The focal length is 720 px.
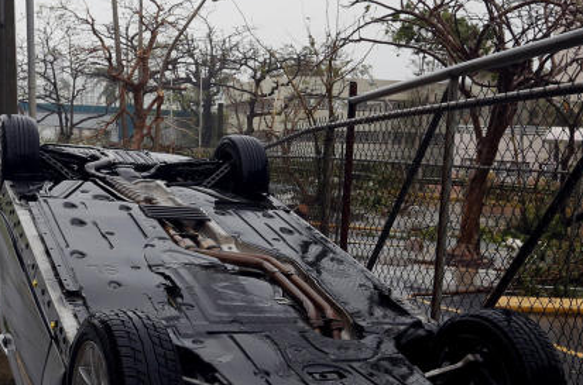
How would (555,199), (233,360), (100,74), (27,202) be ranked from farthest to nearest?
(100,74) > (27,202) > (555,199) > (233,360)

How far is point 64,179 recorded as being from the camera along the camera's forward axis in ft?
14.8

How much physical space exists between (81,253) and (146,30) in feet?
45.9

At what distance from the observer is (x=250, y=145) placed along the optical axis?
491 cm

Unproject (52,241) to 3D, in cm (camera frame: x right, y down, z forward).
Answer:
(-121, 25, 351)

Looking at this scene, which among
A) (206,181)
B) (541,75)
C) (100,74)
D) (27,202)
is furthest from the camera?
(100,74)

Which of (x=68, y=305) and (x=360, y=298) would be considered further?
(x=360, y=298)

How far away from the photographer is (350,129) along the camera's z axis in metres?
4.98

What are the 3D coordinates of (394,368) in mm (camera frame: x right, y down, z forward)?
(379, 672, 2783)

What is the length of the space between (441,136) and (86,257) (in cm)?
216

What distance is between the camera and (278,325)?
9.79 feet

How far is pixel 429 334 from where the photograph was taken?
3169 mm

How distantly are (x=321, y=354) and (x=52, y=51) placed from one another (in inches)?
1331

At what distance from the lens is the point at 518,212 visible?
3888 mm

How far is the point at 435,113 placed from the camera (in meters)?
3.98

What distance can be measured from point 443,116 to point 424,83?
1.84ft

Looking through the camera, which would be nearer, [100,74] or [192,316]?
[192,316]

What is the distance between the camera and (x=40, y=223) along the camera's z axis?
373 centimetres

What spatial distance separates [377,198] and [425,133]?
1.02 m

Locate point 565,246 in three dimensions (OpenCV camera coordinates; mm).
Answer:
(1248, 259, 3564)

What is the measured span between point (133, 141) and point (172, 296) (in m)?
12.6

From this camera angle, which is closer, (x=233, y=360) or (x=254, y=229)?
(x=233, y=360)

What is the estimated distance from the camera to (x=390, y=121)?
182 inches
